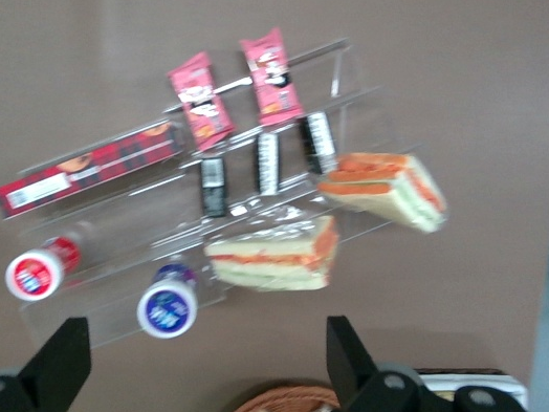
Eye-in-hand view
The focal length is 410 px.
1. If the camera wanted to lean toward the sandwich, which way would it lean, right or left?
right
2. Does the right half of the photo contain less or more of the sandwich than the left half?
more
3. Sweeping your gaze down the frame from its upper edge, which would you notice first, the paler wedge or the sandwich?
the sandwich
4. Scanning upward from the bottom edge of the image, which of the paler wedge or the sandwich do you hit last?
the sandwich
